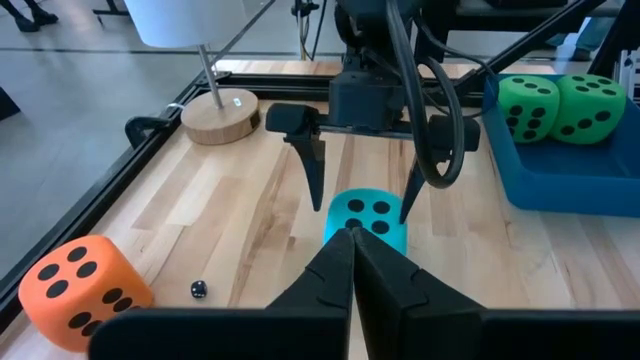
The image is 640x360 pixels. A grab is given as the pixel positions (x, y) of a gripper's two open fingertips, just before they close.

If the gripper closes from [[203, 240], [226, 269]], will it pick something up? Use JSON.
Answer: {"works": false, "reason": "misses"}

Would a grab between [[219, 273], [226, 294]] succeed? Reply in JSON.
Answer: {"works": false, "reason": "misses"}

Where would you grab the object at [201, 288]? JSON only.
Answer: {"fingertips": [[184, 303], [216, 280]]}

